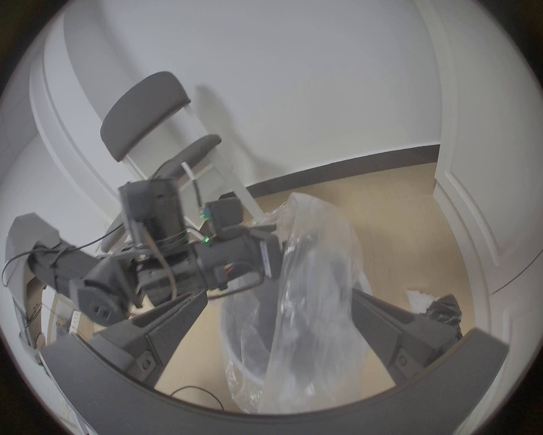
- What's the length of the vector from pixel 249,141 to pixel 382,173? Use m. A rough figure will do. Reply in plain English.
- In the real scene, pixel 249,141 and pixel 382,173 are separated by 0.62 m, point to point.
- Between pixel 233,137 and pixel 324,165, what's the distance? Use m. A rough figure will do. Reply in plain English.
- distance from pixel 233,137 to pixel 324,165 is roughly 0.44 m
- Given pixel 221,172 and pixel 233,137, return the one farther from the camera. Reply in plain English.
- Of pixel 221,172 and pixel 233,137, the one farther from the camera is pixel 233,137.
